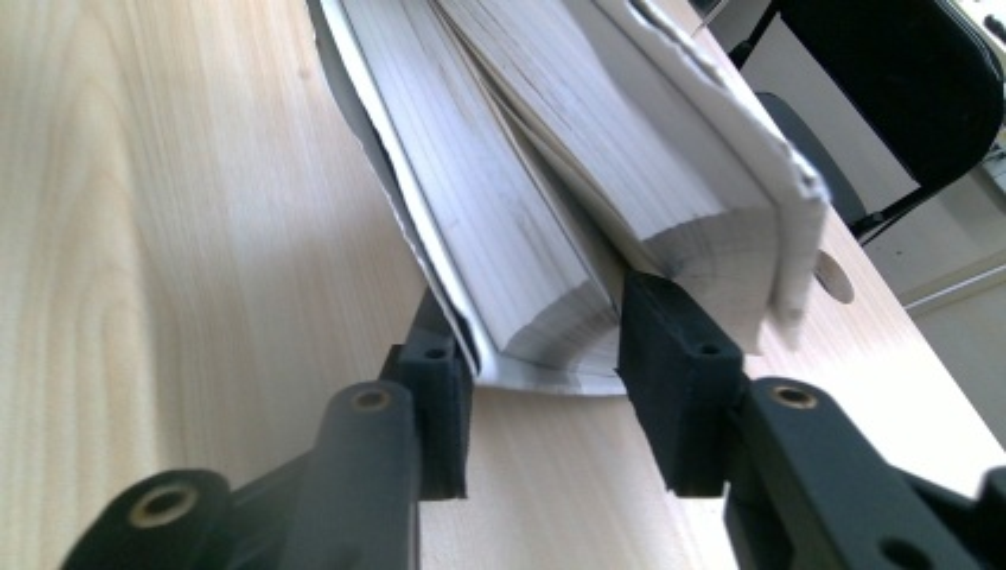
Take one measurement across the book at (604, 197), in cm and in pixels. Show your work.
True size ≈ 7.5 cm
Edges: (390, 197), (824, 197)
Size in pixels = 824 - 390 = 434 px
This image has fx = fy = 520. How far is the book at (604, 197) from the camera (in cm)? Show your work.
Distance from the camera = focal length × true size / size in pixels = 520 × 7.5 / 434 = 9.0 cm
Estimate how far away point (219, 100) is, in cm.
21.4
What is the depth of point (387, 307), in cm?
20.4
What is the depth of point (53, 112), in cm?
17.9
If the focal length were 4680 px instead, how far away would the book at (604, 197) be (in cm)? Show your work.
Distance from the camera = focal length × true size / size in pixels = 4680 × 7.5 / 434 = 80.9 cm
